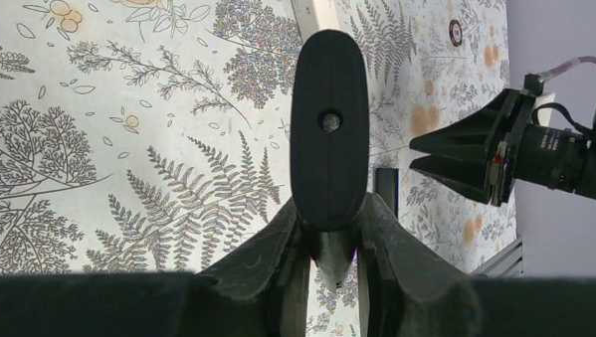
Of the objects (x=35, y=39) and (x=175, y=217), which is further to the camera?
(x=175, y=217)

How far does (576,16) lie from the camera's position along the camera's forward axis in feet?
2.321

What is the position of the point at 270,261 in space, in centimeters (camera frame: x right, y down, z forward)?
(-0.5, 1.8, 8.6)

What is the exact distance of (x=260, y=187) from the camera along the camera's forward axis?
34.6 cm

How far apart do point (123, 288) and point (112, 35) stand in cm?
26.4

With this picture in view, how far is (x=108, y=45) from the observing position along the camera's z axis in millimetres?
263

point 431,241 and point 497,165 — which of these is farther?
point 431,241

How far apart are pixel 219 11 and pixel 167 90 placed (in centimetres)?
7.5

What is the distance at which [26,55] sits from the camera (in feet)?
0.767

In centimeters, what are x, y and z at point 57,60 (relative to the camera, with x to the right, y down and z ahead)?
(-13.0, -5.9, 24.4)

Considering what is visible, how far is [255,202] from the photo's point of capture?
343 mm

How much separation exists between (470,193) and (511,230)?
1.488ft

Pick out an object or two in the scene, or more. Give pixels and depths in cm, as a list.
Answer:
- black remote [329, 143]: 8.6 cm

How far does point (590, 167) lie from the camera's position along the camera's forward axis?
34.8cm

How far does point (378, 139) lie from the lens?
46.2 cm

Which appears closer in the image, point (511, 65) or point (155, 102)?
point (155, 102)

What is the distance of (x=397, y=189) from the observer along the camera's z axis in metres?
0.480

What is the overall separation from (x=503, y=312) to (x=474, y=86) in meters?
0.693
